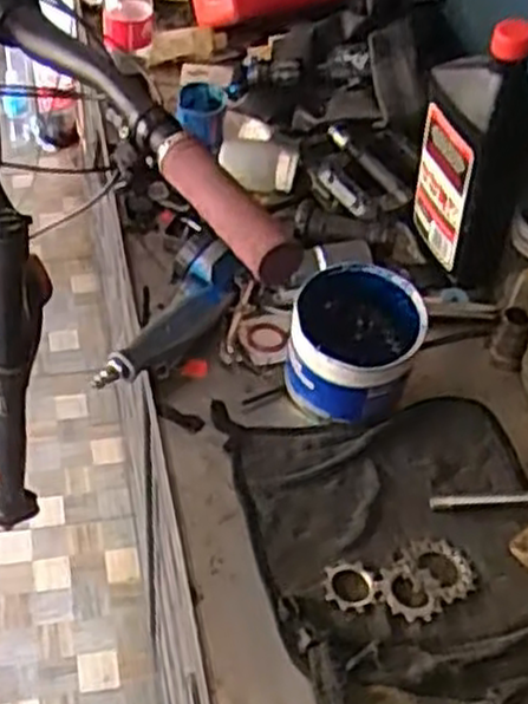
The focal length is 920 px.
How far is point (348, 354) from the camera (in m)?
0.688
